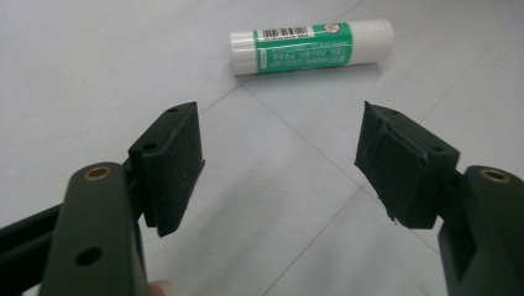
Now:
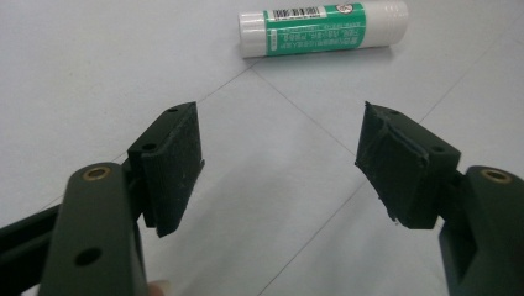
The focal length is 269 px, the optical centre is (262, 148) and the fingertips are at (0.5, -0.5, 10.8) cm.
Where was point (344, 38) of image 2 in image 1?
[331, 57]
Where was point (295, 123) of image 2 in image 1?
[286, 140]
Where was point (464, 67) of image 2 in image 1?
[449, 83]
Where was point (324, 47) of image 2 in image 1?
[313, 65]
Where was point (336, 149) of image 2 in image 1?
[326, 166]
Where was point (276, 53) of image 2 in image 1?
[267, 71]
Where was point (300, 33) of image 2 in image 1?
[289, 52]
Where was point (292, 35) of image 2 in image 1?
[281, 54]
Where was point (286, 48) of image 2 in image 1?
[275, 66]
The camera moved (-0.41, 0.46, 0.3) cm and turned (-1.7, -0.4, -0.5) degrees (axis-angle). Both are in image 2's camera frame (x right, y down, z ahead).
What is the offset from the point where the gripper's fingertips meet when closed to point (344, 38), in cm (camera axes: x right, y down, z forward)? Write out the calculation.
In image 1: (331, 57)
Lens distortion: small
With the camera's turn undone = (331, 57) rotated by (1.7, 0.4, 0.5) degrees = (335, 48)
Parallax in y = 48 - 38 = 10 px
Pixels from centre = 48 - 148 = -100 px
Depth = (focal length * move down - pixels from centre * move ahead) / parallax = (269 * 0.46 - (-100) * 0.3) / 10 = (123.74 - (-30)) / 10 = 153.74 / 10 = 15.4 cm
Right of the camera = (x - centre x) * depth / focal length = (344 - 262) * 15.4 / 269 = 4.7 cm
Down from the camera = (y - centre y) * depth / focal length = (38 - 148) * 15.4 / 269 = -6.3 cm
Offset = (right, down, depth) - fingertips = (4.7, -6.3, 15.4) - (0.5, -0.5, 10.8) = (4.2, -5.8, 4.6) cm
Between the fingers? no
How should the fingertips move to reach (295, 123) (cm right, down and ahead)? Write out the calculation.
In image 1: (286, 140)
Lens distortion: small
With the camera's turn undone = (286, 140) rotated by (1.7, 0.4, 0.5) degrees = (288, 132)
Parallax in y = 132 - 123 = 9 px, too small to triangulate
Depth ≈ 14.5 cm
Right of the camera = (x - centre x) * depth / focal length = (295 - 262) * 14.5 / 269 = 1.8 cm
Down from the camera = (y - centre y) * depth / focal length = (123 - 148) * 14.5 / 269 = -1.3 cm
Offset = (right, down, depth) - fingertips = (1.8, -1.3, 14.5) - (0.5, -0.5, 10.8) = (1.3, -0.8, 3.7) cm
Between the fingers? no
